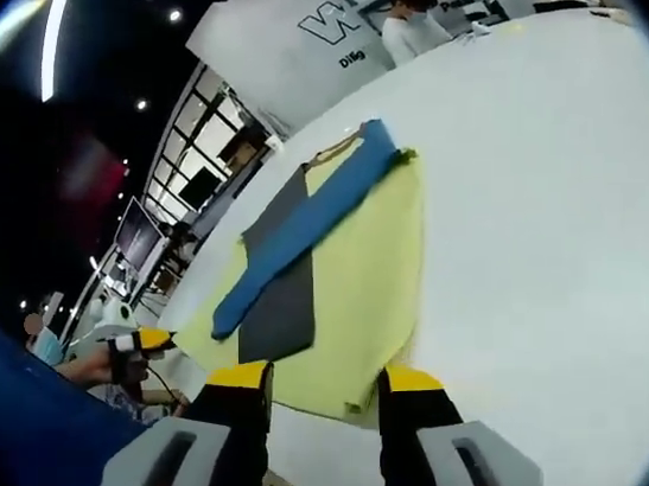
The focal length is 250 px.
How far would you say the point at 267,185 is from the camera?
740mm

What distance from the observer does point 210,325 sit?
0.327 meters

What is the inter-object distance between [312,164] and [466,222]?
392 mm

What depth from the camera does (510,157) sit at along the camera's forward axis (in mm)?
155

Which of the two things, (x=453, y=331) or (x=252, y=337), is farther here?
(x=252, y=337)

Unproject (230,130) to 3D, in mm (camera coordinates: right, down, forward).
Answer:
(-1589, -1939, 3793)

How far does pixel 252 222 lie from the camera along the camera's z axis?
556 millimetres

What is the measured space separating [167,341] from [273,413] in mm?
226

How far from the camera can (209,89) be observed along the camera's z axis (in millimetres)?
3243

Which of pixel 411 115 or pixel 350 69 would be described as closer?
pixel 411 115

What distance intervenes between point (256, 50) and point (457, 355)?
317.0 cm

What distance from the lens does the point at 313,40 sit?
2.058 metres

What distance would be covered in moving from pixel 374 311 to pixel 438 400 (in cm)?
8.9

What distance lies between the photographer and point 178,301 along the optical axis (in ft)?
2.056

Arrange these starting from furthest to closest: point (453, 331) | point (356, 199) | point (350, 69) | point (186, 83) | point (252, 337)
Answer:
point (186, 83)
point (350, 69)
point (356, 199)
point (252, 337)
point (453, 331)

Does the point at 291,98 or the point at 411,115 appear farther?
the point at 291,98

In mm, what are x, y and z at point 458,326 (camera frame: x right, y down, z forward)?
(71, 43, 113)

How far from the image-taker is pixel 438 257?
6.01 inches

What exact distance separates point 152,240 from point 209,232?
7.052ft

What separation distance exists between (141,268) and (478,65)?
1385 millimetres

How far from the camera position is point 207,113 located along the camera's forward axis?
11.799ft

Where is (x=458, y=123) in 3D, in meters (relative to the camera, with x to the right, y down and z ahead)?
(0.157, -0.141, 0.241)

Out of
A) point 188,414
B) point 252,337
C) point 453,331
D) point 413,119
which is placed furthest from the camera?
point 413,119
